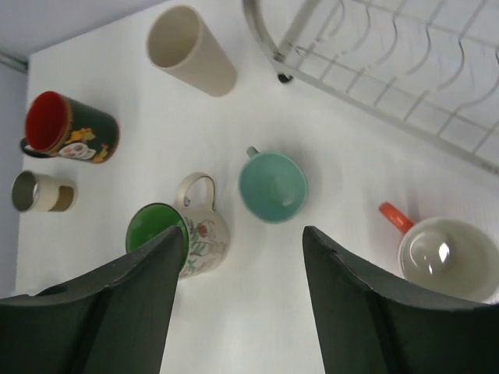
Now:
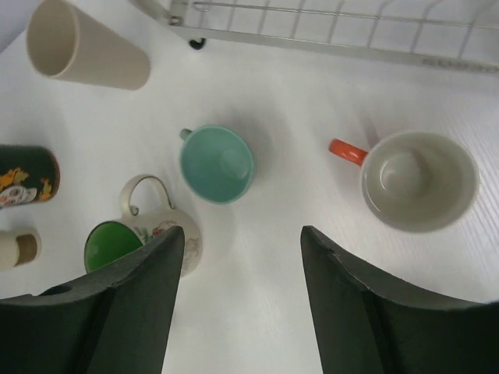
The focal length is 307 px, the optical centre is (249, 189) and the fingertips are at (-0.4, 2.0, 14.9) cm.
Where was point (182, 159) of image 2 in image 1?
[243, 173]
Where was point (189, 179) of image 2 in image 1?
[243, 191]
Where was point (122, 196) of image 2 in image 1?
[181, 186]
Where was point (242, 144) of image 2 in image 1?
[302, 178]
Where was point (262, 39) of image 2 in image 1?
[346, 97]
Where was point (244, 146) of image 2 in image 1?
[302, 180]
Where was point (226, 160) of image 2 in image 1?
[277, 184]
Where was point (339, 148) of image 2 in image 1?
[389, 211]
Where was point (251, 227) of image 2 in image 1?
[279, 249]
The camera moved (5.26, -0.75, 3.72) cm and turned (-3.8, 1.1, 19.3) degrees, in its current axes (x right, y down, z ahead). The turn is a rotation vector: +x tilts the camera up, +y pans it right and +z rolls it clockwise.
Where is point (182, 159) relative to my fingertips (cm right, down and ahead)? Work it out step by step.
In image 1: (243, 173)
Lens distortion: small
With the camera's turn undone = (243, 173) rotated by (3.8, -1.1, -19.3) degrees = (229, 157)
Disparity in x = 229 - 182 = 47 px
Pixels from centre = 229 - 249 = -20 px
Depth = (focal length * move right - pixels from centre * move ahead) / disparity = (307 * 5.26 - (-20) * 3.72) / 47 = (1614.82 - (-74.4)) / 47 = 1689.22 / 47 = 35.9 cm
Right of the camera = (x - centre x) * depth / focal length = (182 - 249) * 35.9 / 307 = -7.8 cm
Down from the camera = (y - centre y) * depth / focal length = (159 - 189) * 35.9 / 307 = -3.5 cm
Offset = (right, down, depth) - fingertips = (-7.8, -3.5, 35.9) - (-0.4, 2.0, 14.9) = (-7.4, -5.5, 21.0) cm
Between the fingers? no
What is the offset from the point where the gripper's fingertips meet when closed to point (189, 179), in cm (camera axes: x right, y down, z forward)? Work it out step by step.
In image 1: (243, 191)
Lens distortion: small
With the camera's turn undone = (243, 191) rotated by (3.8, -1.1, -19.3) degrees = (235, 174)
Disparity in x = 235 - 189 = 46 px
Pixels from centre = 235 - 249 = -14 px
Depth = (focal length * move right - pixels from centre * move ahead) / disparity = (307 * 5.26 - (-14) * 3.72) / 46 = (1614.82 - (-52.08)) / 46 = 1666.9 / 46 = 36.2 cm
Right of the camera = (x - centre x) * depth / focal length = (189 - 249) * 36.2 / 307 = -7.1 cm
Down from the camera = (y - centre y) * depth / focal length = (179 - 189) * 36.2 / 307 = -1.2 cm
Offset = (right, down, depth) - fingertips = (-7.1, -1.2, 36.2) - (-0.4, 2.0, 14.9) = (-6.7, -3.2, 21.3) cm
Between the fingers? no
